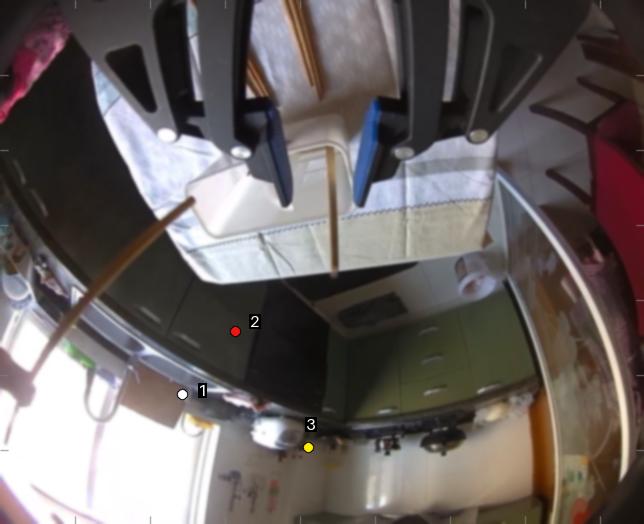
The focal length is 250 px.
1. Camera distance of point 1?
105.5 cm
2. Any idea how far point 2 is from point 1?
56.2 cm
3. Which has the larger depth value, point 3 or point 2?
point 3
